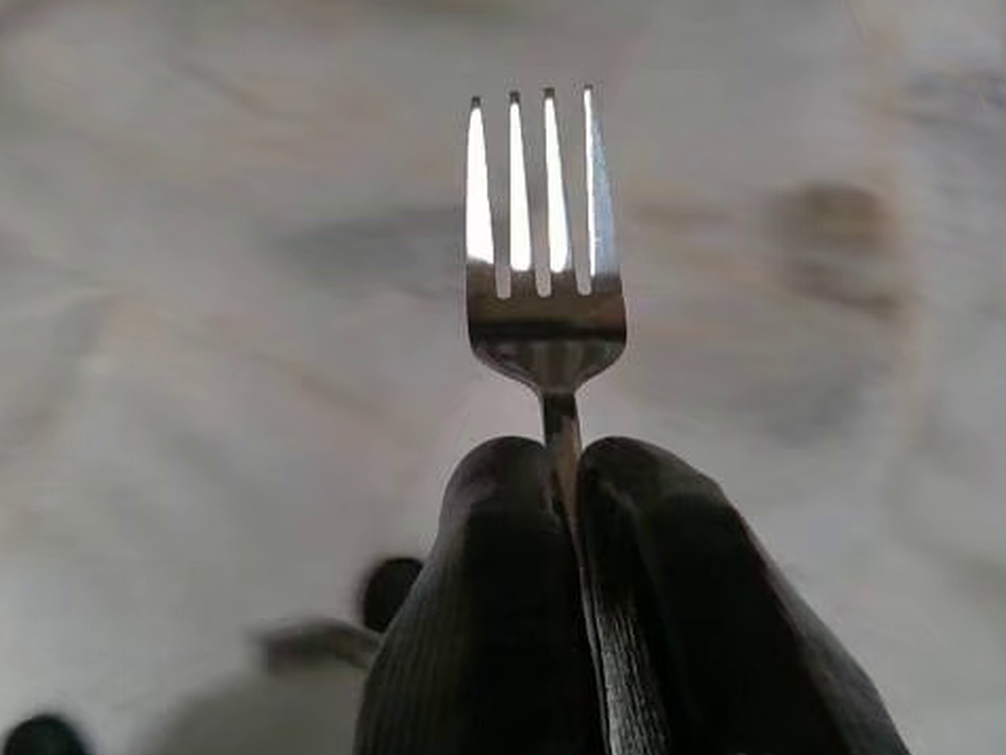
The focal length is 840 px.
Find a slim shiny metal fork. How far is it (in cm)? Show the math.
Position in the image: (555, 340)
Endpoints: (468, 326), (623, 305)
Span in the image = √((623 - 468)² + (326 - 305)²) = 156 px
Physical span ≈ 2.2 cm
Distance from the camera = focal length × physical span / span in the image = 840 × 2.2 / 156 = 11.8 cm
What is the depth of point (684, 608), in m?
0.06
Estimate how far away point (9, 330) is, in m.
0.72
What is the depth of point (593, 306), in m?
0.12
